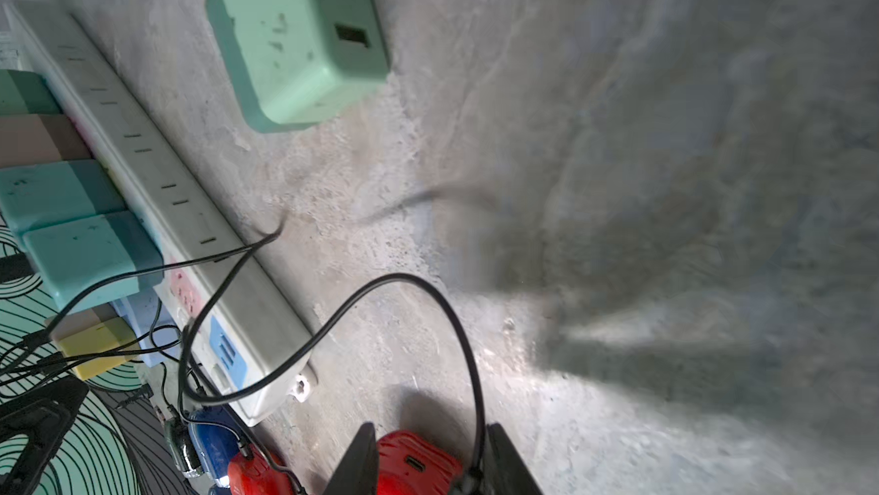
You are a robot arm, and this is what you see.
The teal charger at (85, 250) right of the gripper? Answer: No.
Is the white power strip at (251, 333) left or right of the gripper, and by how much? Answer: Left by 8.7 centimetres.
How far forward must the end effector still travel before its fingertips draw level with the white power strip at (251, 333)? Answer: 6.8 centimetres.
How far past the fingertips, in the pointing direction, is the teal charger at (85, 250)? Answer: 9.1 centimetres.
